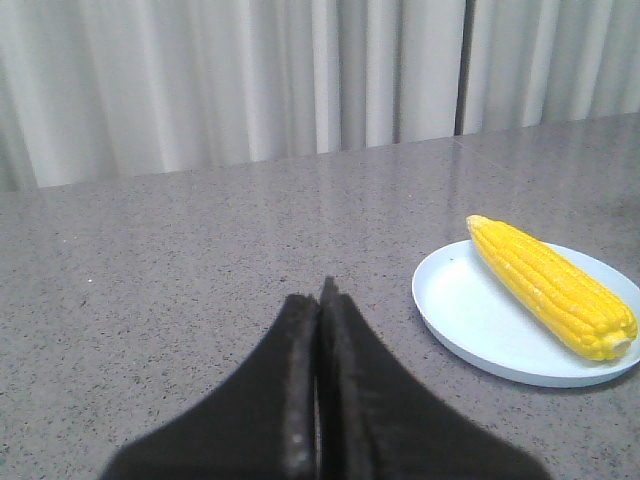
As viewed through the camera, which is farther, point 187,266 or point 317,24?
point 317,24

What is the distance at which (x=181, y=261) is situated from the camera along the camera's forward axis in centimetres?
50.7

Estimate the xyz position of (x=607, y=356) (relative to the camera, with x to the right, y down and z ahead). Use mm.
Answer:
(197, 95, 340)

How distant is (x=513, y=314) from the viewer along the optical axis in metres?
0.41

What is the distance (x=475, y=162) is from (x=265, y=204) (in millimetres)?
322

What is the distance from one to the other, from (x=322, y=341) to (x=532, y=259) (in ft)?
1.12

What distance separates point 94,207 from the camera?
2.084ft

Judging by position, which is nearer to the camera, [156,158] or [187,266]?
[187,266]

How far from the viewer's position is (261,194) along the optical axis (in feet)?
2.14

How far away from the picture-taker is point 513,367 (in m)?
0.34

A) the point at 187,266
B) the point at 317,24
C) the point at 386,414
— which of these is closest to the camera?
the point at 386,414

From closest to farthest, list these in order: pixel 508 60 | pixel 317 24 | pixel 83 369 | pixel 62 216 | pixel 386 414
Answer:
pixel 386 414 < pixel 83 369 < pixel 62 216 < pixel 317 24 < pixel 508 60

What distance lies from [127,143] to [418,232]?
0.45 metres

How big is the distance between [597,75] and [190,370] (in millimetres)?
852

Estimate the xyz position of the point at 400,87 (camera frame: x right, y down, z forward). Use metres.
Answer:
(0.132, -0.216, 0.813)

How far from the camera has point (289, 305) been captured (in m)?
0.11

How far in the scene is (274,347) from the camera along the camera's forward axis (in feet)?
0.30

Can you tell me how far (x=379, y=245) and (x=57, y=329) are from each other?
1.015 ft

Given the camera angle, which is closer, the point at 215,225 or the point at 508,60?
the point at 215,225

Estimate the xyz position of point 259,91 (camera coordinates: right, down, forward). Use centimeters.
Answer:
(-9.0, -18.6, 72.4)

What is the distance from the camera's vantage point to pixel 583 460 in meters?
0.29

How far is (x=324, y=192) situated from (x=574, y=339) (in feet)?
1.21

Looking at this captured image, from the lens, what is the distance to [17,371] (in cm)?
37.5
